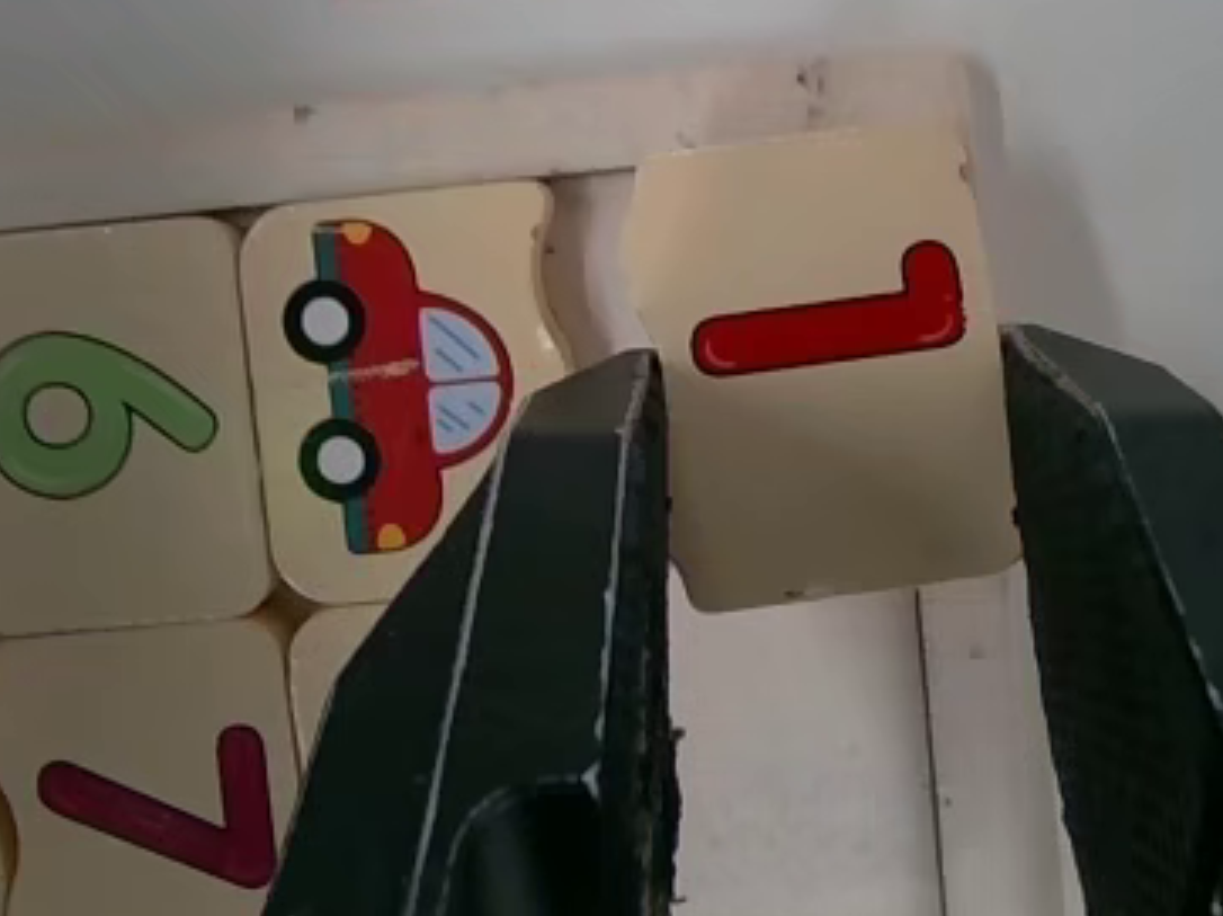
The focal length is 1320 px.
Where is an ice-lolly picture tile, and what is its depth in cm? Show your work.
Location: (86, 343)
Endpoints: (78, 231), (119, 624)
Apparent size = √((119 - 78)² + (624 - 231)²) = 395 px
True size ≈ 3.5 cm
Distance = focal length × true size / apparent size = 1320 × 3.5 / 395 = 11.7 cm
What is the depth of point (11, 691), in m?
0.12
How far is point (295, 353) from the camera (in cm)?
11.4
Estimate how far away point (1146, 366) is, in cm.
9.1
